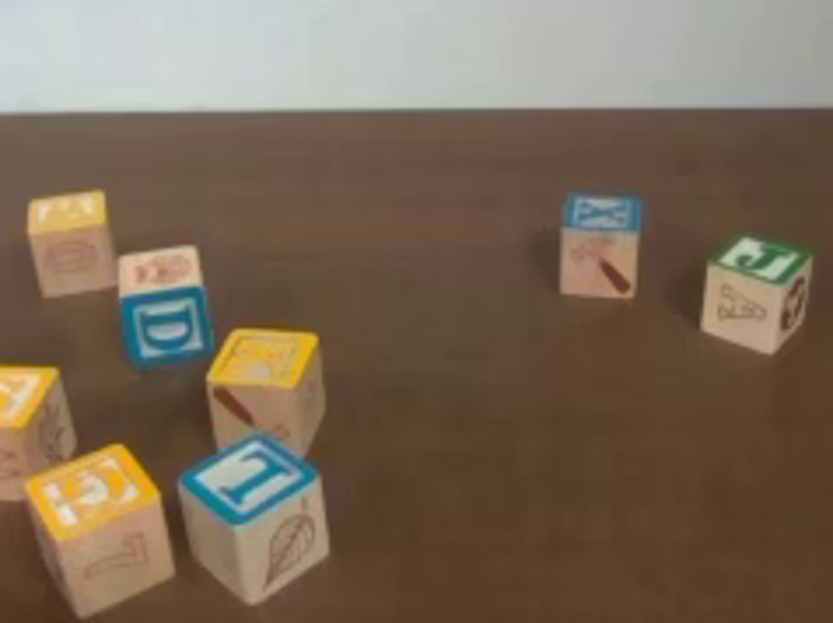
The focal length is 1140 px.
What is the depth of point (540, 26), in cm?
61.2
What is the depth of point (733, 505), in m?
0.357
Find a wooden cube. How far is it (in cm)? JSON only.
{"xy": [257, 526], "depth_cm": 31.3}
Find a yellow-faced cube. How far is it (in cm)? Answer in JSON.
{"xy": [1, 418], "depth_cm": 35.0}
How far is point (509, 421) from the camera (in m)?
0.395
